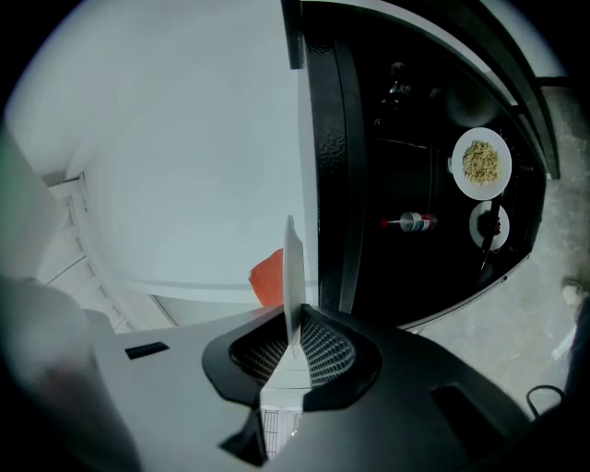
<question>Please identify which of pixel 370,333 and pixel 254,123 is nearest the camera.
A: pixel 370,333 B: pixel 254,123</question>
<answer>A: pixel 370,333</answer>
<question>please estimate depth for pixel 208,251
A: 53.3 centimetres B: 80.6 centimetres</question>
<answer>A: 53.3 centimetres</answer>
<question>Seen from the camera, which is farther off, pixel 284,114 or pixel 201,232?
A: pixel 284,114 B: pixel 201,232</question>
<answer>B: pixel 201,232</answer>
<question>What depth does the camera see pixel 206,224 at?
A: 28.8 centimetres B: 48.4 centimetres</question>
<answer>B: 48.4 centimetres</answer>
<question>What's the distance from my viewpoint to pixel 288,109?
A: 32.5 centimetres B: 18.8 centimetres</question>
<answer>A: 32.5 centimetres</answer>
